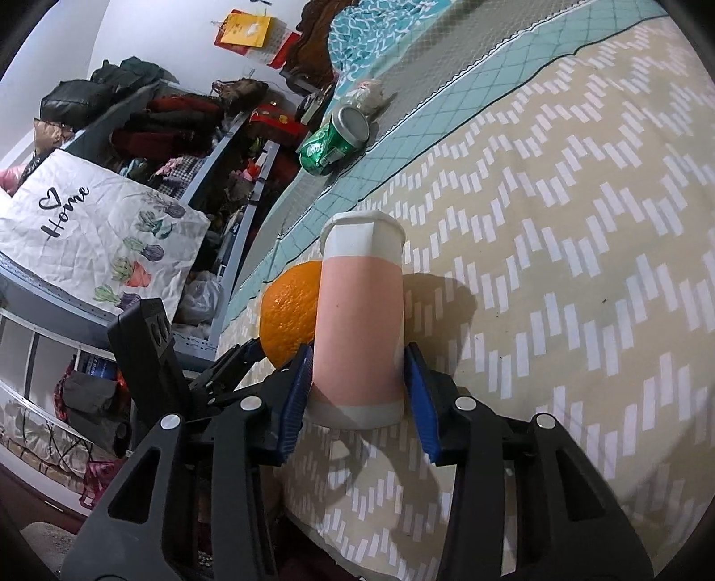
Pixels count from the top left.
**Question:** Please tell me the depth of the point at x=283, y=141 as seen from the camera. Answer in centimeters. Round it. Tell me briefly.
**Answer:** The point at x=283, y=141 sits 187cm from the camera.

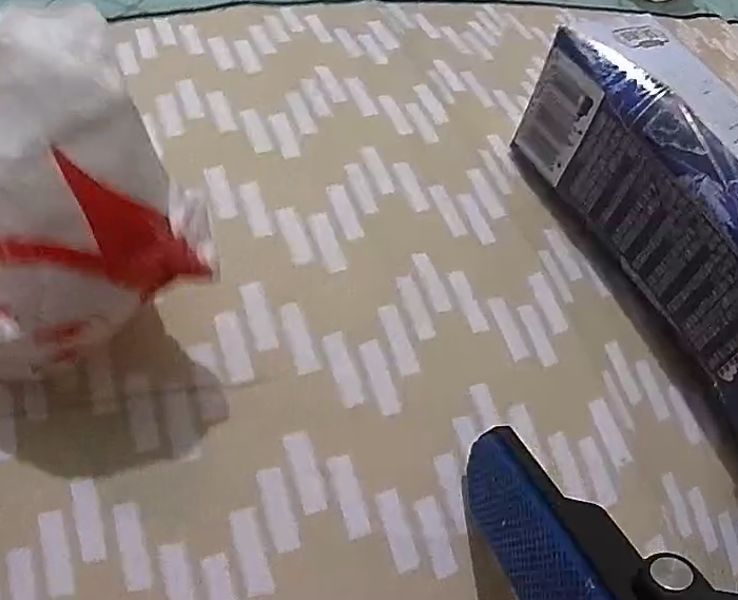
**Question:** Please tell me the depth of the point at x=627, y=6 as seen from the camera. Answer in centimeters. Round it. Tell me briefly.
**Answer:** The point at x=627, y=6 sits 27cm from the camera.

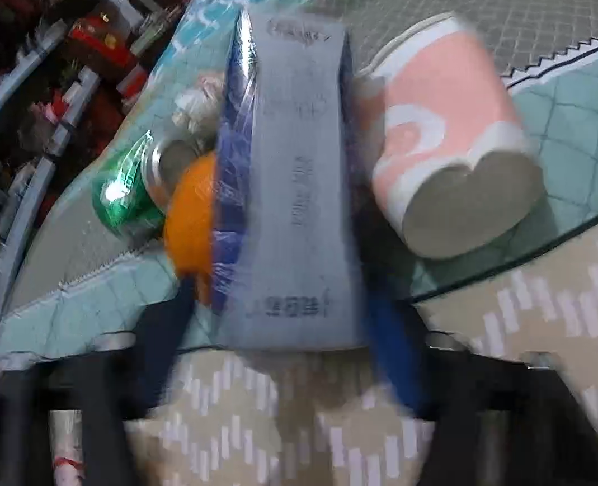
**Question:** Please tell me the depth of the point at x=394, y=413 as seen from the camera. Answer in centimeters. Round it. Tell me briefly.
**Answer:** The point at x=394, y=413 sits 11cm from the camera.

